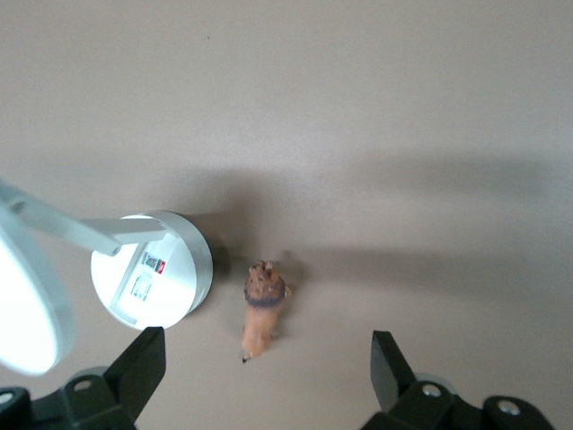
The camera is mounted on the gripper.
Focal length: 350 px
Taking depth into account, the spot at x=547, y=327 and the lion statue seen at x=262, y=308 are 249 mm apart.
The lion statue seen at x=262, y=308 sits 285 mm from the camera.
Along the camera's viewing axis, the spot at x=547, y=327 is 300 mm out.
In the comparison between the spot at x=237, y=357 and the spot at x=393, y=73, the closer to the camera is the spot at x=393, y=73.
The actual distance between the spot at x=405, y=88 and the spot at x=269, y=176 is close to 146 mm.
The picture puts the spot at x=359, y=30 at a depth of 306 mm.
